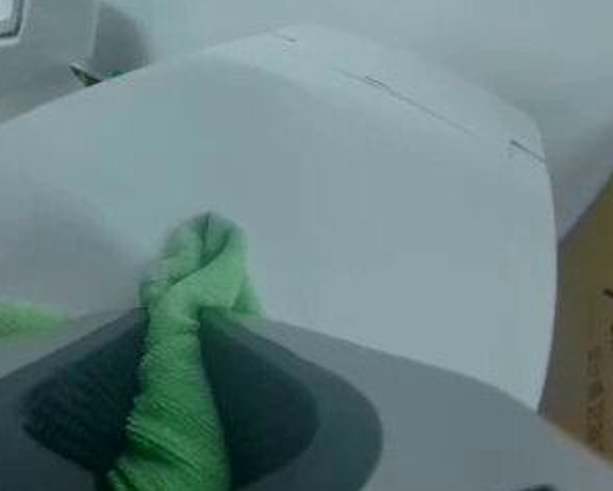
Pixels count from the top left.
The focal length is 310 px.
The surface at (77, 225) lies at roughly five inches from the camera.
Of the surface at (207, 296) and the surface at (298, 15), the camera is closer to the surface at (207, 296).
The surface at (126, 423) is at a depth of four inches.
The estimated depth of the surface at (370, 225) from the camera is eight inches.
From where the picture was taken, the surface at (256, 182) is about eight inches away.
Looking through the camera, the surface at (356, 293) is about seven inches away.
